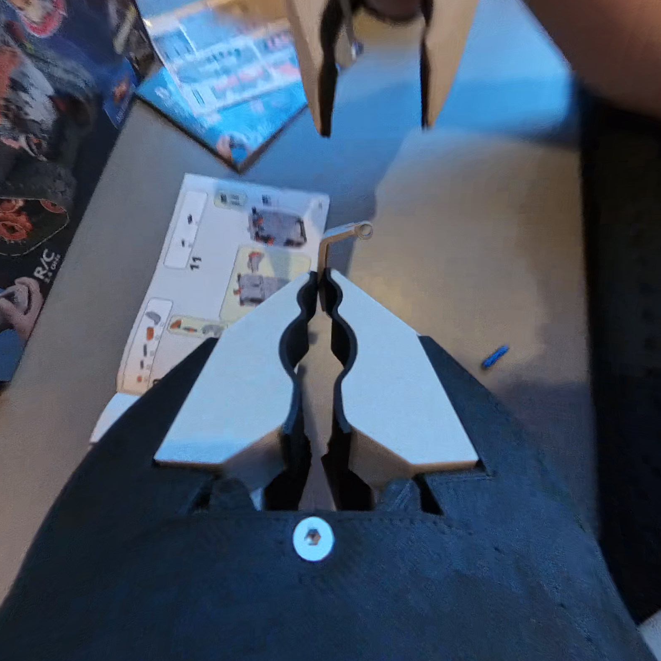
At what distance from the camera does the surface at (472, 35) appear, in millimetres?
about 324 millimetres
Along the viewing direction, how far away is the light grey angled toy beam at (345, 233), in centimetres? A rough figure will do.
about 14 centimetres
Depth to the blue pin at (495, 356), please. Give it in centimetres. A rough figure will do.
about 26 centimetres
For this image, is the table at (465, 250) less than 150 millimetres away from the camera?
no
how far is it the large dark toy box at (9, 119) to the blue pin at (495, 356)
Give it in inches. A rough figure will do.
about 14 inches
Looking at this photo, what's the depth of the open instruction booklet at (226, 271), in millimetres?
about 261 millimetres
